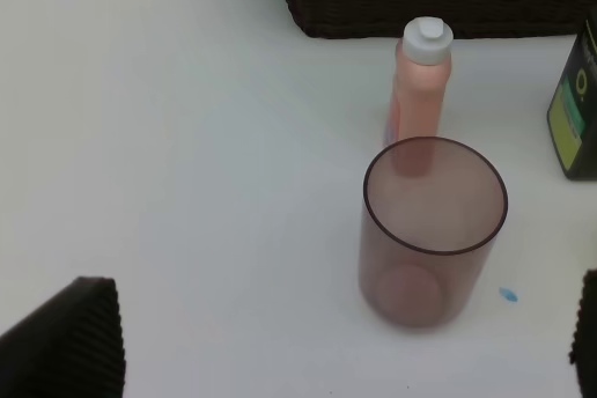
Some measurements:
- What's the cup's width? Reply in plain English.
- Best guess: 6.5 cm.
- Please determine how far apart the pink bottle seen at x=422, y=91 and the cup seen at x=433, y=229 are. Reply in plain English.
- About 8.0 cm, straight-line.
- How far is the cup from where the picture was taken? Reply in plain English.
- Looks like 37.3 cm.
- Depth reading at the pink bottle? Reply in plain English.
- That's 40.3 cm.
